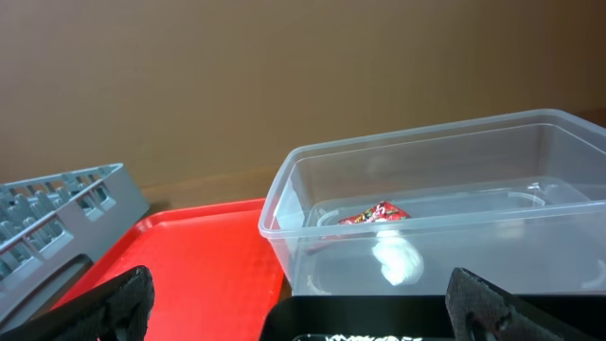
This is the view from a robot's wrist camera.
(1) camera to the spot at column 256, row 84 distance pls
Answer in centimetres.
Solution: 57.7
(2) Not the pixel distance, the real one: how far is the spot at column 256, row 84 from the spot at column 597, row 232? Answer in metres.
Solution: 0.509
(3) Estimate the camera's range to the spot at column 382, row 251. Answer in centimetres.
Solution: 24.4
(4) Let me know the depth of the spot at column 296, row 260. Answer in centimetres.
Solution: 27.2
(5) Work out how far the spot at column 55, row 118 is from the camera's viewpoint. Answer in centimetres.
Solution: 66.8
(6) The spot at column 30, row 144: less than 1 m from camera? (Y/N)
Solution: Y
